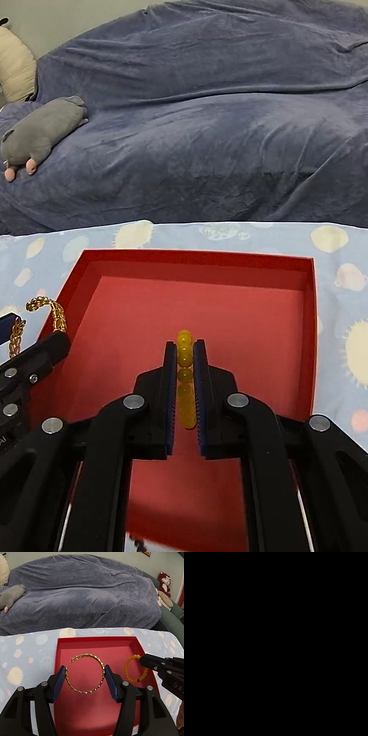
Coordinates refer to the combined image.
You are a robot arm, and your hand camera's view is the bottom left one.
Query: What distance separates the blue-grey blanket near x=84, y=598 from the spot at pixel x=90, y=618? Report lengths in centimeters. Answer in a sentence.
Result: The real-world distance between the blue-grey blanket near x=84, y=598 and the spot at pixel x=90, y=618 is approximately 17.6 centimeters.
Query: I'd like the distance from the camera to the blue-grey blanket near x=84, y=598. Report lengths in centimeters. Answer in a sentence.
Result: In camera coordinates, the blue-grey blanket near x=84, y=598 has a depth of 63.5 centimeters.
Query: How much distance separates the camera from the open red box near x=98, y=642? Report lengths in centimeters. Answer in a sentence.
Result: From the lens, the open red box near x=98, y=642 is about 25.3 centimeters away.
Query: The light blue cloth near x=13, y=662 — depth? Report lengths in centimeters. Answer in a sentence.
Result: The range from the camera to the light blue cloth near x=13, y=662 is 18.8 centimeters.
